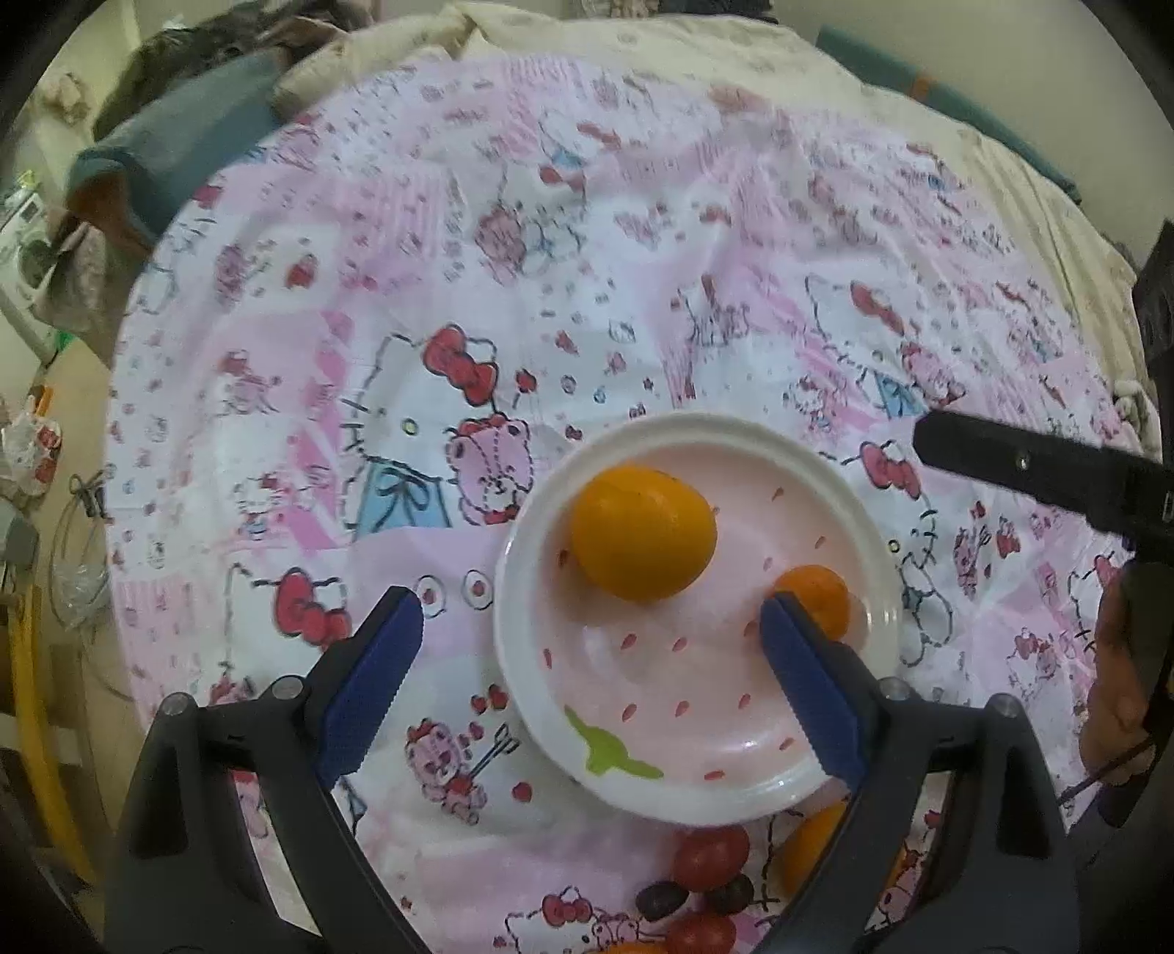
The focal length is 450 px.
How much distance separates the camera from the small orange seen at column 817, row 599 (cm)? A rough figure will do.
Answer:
About 18 centimetres.
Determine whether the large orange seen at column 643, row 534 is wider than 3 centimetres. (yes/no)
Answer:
Yes.
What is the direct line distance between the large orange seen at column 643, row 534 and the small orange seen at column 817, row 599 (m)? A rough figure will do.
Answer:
About 0.09 metres.
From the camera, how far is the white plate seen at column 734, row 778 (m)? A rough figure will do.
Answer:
About 0.15 metres.
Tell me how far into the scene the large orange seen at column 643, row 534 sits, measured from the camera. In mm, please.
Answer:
About 175 millimetres.
